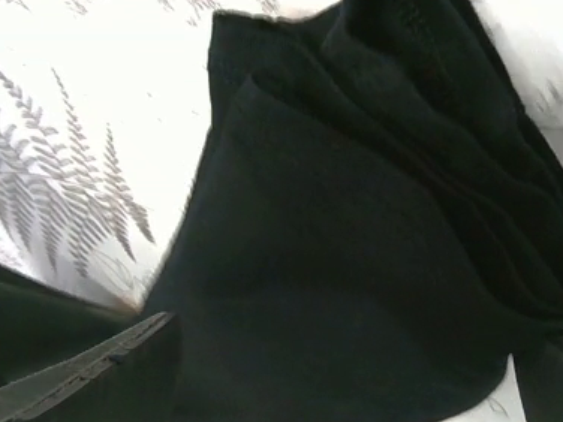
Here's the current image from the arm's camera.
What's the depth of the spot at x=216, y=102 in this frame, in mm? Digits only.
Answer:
175
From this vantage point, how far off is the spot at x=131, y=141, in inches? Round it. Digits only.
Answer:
8
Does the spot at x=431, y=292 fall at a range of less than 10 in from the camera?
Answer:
yes
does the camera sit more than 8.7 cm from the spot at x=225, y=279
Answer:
yes
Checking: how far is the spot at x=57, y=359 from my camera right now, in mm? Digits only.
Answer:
255
